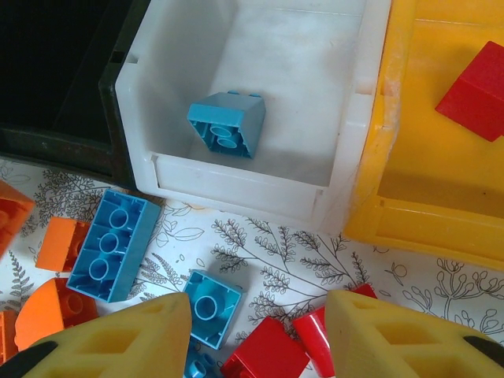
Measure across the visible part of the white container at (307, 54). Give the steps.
Physical size ≈ 11.8 cm
Opposite edges: (120, 74), (370, 118)
Size in the image = √((370 − 120)² + (118 − 74)²) = 254 px
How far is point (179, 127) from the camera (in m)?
0.196
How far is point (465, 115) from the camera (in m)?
0.182
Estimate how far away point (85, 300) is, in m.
0.191
